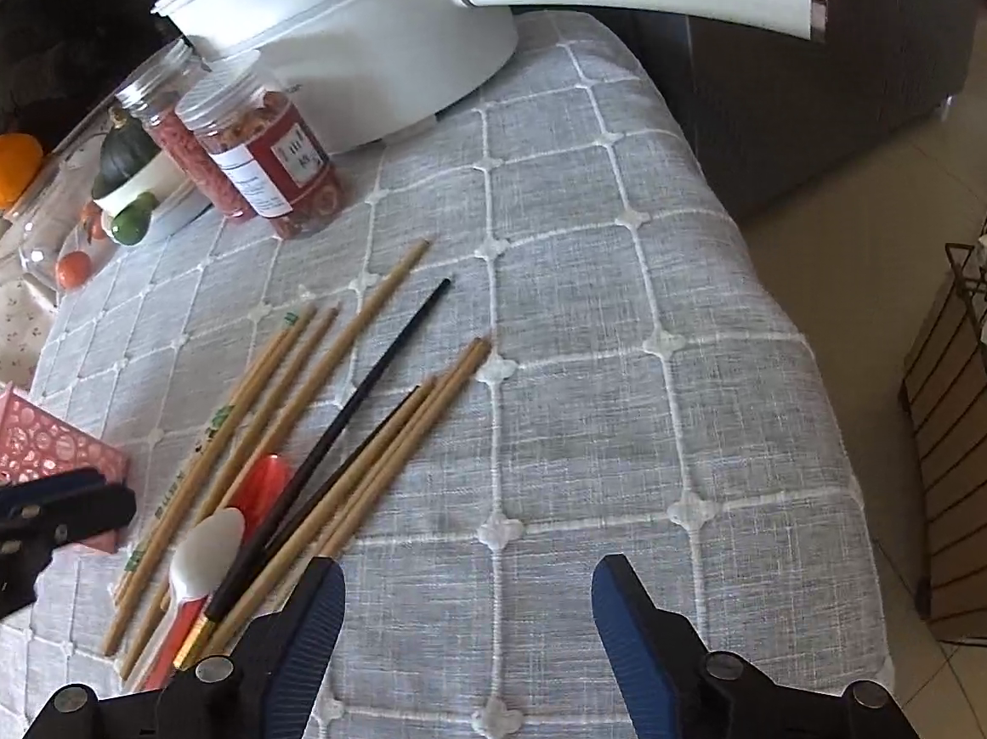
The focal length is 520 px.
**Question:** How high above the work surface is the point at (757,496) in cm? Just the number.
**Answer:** 0.0

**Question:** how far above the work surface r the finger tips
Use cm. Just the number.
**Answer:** 5.7

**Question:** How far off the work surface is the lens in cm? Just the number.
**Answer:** 18.4

